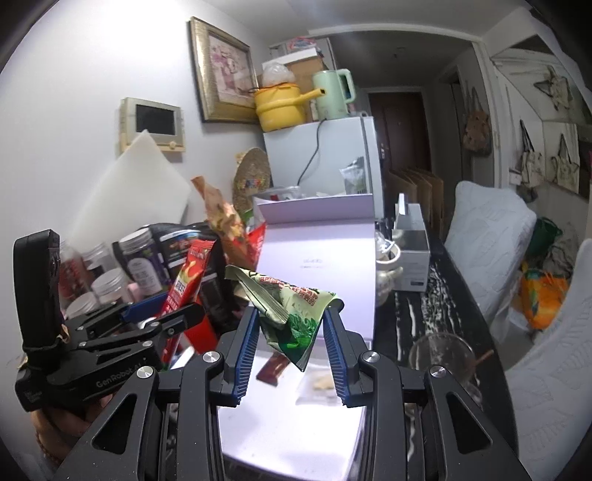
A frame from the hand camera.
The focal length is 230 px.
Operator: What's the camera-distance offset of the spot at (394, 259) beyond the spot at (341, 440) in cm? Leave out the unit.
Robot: 16.8
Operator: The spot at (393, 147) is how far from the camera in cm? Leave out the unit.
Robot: 320.7
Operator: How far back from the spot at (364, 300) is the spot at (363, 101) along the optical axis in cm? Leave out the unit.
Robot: 254.6
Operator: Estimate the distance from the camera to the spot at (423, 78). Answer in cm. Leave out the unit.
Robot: 208.0
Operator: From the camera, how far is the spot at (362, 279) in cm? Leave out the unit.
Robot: 35.9
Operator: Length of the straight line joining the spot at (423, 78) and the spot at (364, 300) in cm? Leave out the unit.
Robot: 350.8
